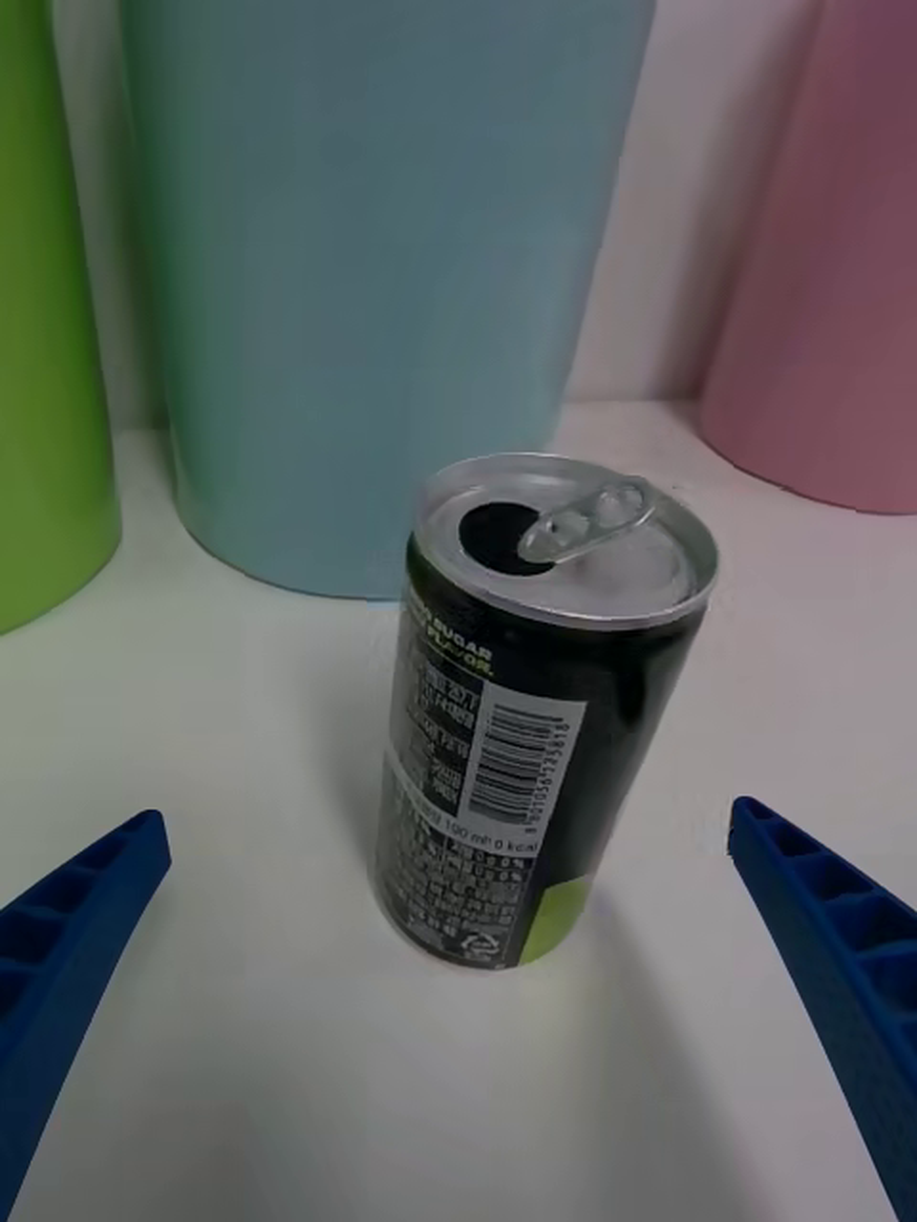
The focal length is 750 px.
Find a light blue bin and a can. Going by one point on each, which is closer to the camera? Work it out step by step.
Light blue bin: at (362, 268), depth: about 20.2 cm
Can: at (533, 718), depth: about 12.0 cm
Comparison: 12.0 < 20.2
Closer: can
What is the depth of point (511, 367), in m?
0.23
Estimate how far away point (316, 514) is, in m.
0.25
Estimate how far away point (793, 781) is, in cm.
22.5
